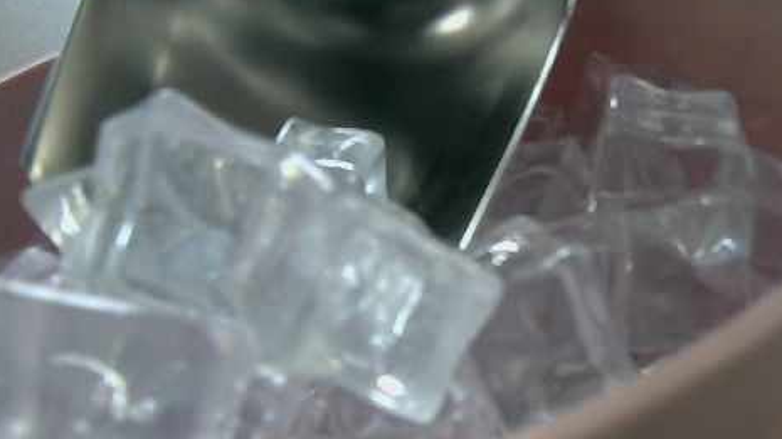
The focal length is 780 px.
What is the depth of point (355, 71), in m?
0.19
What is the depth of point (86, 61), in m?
0.17
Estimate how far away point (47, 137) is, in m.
0.17
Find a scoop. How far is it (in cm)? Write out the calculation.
Position in the image: (407, 21)
Edge pixels: (80, 9), (544, 79)
Apparent size = √((544 - 80)² + (79 - 9)²) = 469 px
True size ≈ 10.4 cm
Depth = focal length × true size / apparent size = 780 × 10.4 / 469 = 17.3 cm
